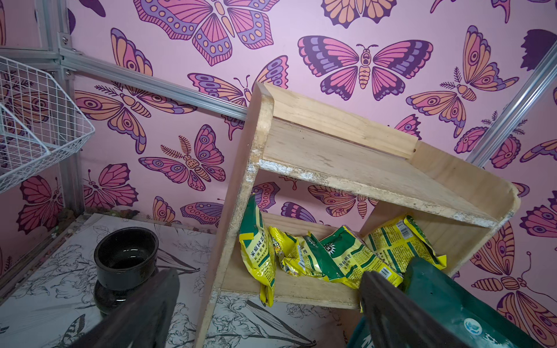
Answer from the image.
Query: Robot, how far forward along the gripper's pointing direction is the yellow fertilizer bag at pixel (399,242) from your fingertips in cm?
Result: Around 23.0 cm.
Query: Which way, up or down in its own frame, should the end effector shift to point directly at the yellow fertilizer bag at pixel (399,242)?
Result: Down.
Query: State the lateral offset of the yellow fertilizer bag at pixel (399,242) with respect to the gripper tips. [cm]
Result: 26.5 cm to the right.
